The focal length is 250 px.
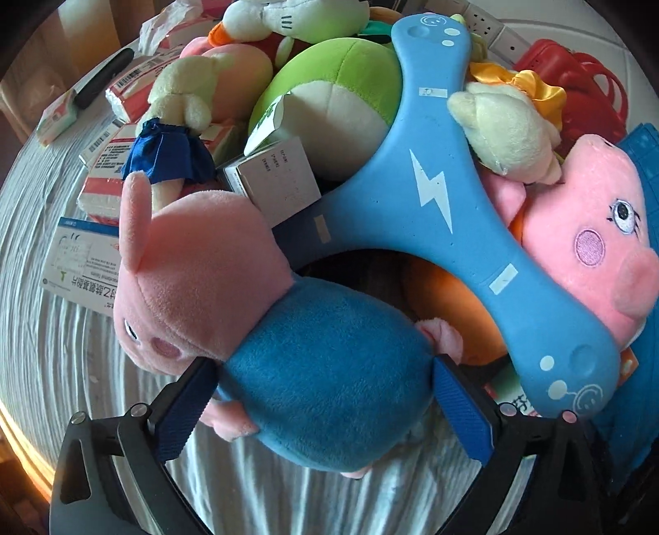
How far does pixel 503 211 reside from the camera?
0.10 m

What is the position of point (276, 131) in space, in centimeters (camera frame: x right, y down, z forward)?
(-2.3, -7.4, 10.9)

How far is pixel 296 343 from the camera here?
9.7 cm

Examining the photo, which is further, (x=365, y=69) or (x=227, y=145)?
(x=227, y=145)

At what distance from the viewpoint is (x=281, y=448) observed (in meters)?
0.09

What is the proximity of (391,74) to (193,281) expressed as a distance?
137 millimetres

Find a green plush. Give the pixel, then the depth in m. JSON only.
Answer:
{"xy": [330, 99], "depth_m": 0.099}

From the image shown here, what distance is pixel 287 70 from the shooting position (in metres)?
0.10

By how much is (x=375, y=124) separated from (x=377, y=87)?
0.070 feet

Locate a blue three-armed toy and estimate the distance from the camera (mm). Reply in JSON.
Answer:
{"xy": [428, 194], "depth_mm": 102}

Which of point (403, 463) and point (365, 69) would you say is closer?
point (365, 69)

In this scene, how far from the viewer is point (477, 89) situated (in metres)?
0.07

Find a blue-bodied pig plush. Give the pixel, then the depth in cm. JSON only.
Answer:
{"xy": [297, 362], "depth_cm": 9.5}

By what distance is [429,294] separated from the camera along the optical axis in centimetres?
14.7

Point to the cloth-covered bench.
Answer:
(50,338)

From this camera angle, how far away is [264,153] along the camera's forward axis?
0.10 meters

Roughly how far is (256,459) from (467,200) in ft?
0.68

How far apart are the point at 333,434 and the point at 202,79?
212 millimetres

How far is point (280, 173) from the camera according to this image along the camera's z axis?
0.360 ft

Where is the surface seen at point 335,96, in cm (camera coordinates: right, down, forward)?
(0.6, -8.8, 9.8)
